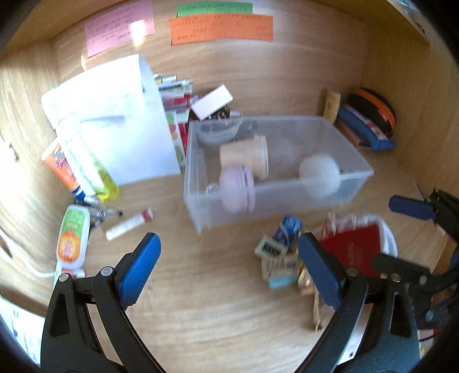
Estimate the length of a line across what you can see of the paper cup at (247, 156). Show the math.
Real span ≈ 6.7 cm
Edge pixels: (219, 156), (268, 156)
Apparent span = 268 - 219 = 49 px
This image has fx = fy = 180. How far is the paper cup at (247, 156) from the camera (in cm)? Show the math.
Depth = focal length * real span / apparent span = 180 * 6.7 / 49 = 24.6 cm
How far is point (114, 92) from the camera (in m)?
0.146
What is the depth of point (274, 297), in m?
0.164
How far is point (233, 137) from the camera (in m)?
0.308
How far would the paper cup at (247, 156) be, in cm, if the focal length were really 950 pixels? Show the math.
Depth = focal length * real span / apparent span = 950 * 6.7 / 49 = 129.9 cm
